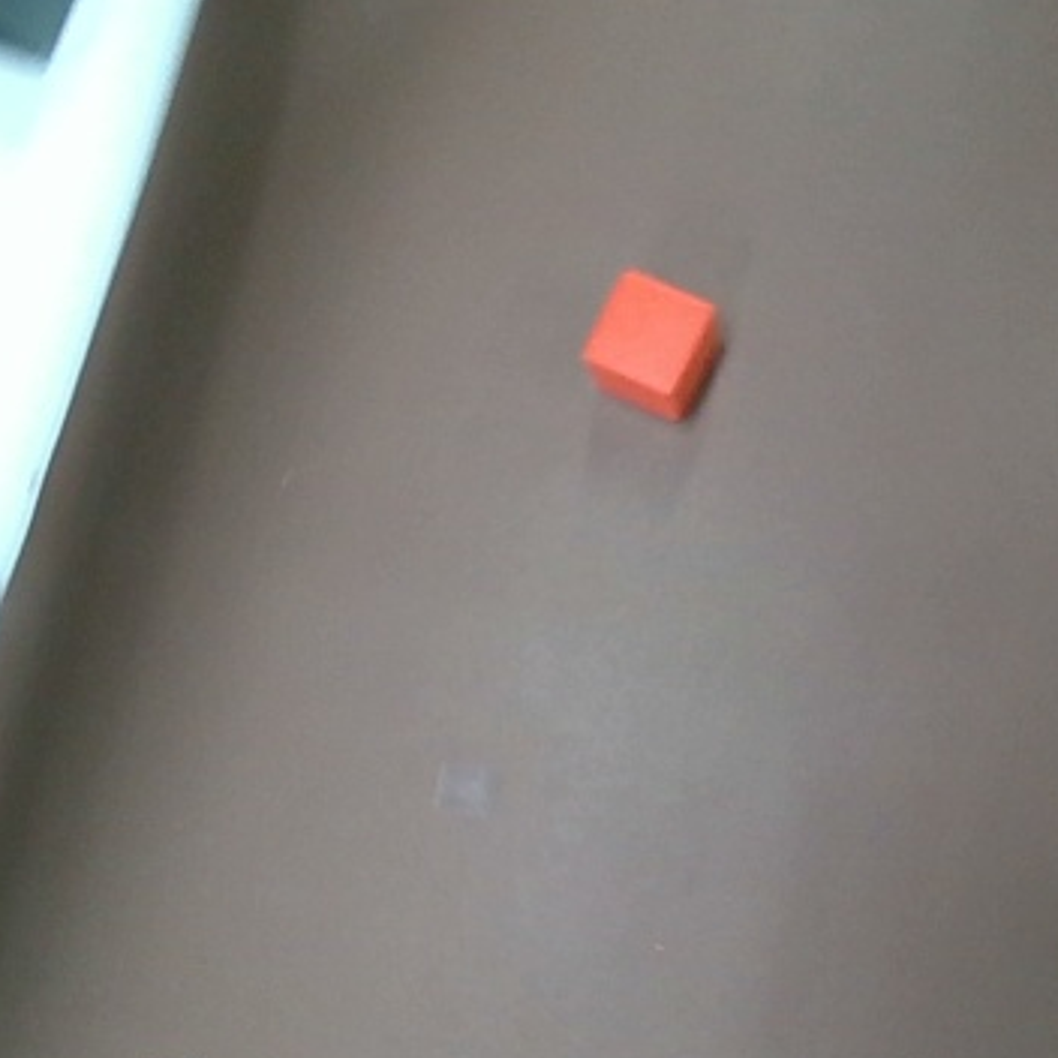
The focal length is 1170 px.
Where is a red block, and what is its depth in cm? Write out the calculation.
Location: (653, 347)
Endpoints: (629, 398), (680, 289)
Span in the image = √((680 - 629)² + (398 - 289)²) = 120 px
Physical span ≈ 5.9 cm
Depth = focal length · physical span / span in the image = 1170 · 5.9 / 120 = 57.5 cm
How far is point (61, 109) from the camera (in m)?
0.659
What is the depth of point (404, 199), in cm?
64.2
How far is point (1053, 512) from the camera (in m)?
0.585
